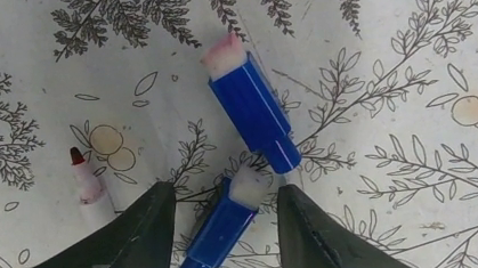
what depth is the blue pen cap at 242,89 at
[centimeters]
Answer:
12.7
Could you tell me the width of the blue pen cap at 242,89? [centimeters]
Answer:
1.3
